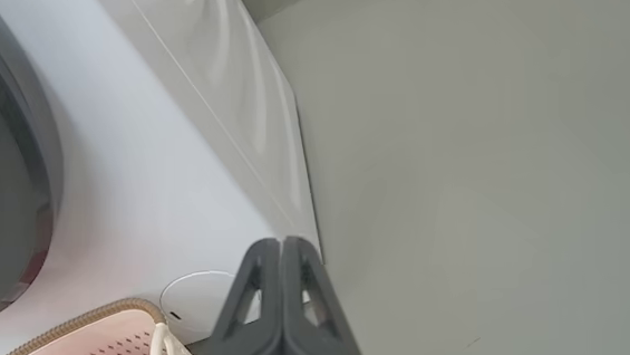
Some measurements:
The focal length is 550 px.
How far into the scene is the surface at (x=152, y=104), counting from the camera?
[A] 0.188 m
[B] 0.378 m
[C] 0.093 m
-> [B]
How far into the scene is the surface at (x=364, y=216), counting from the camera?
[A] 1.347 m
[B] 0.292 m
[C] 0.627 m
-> [C]
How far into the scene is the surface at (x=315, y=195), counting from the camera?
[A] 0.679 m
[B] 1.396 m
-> [A]
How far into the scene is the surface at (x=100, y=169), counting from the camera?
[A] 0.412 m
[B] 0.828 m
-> [A]
